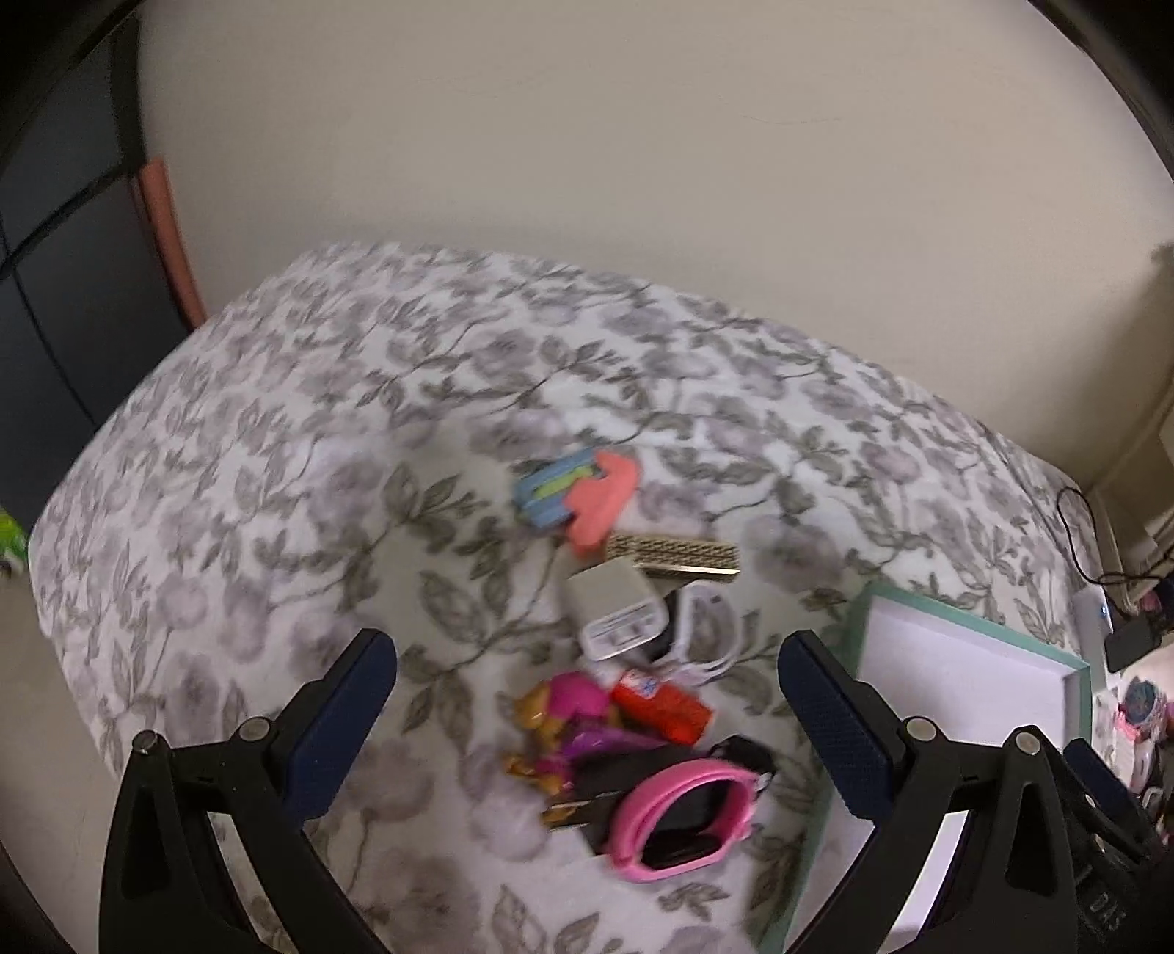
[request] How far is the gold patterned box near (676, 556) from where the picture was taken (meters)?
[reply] 0.258 m
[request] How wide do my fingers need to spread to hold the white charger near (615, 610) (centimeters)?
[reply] 4.2 cm
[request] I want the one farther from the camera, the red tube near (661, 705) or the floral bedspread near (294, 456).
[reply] the floral bedspread
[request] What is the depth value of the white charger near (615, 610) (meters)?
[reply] 0.211 m
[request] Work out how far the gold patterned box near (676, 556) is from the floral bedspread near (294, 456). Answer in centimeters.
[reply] 30.0 cm
